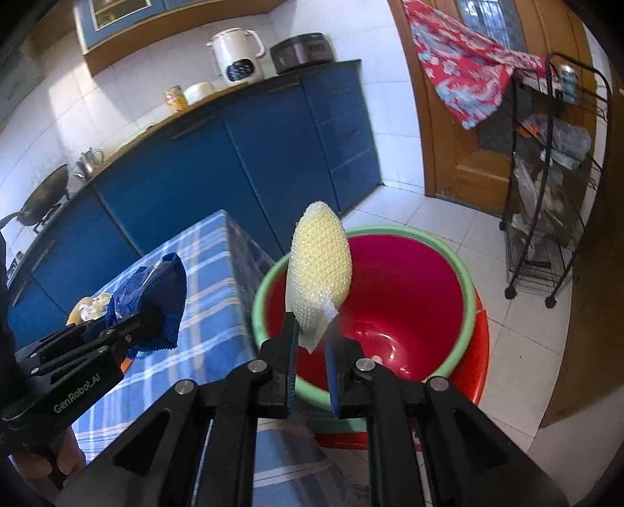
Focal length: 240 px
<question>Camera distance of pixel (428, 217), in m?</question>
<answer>The depth is 1.091 meters.</answer>
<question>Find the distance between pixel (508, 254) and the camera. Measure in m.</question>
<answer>Roughly 0.707 meters.</answer>
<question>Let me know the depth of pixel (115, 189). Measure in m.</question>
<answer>Pixel (115, 189) sits about 0.520 meters away.</answer>
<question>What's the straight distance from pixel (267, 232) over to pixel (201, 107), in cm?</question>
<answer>The distance is about 56.3 centimeters.</answer>
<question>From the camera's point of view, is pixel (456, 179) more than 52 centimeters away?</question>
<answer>Yes</answer>
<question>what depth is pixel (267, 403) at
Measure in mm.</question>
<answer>Approximately 63 millimeters.</answer>
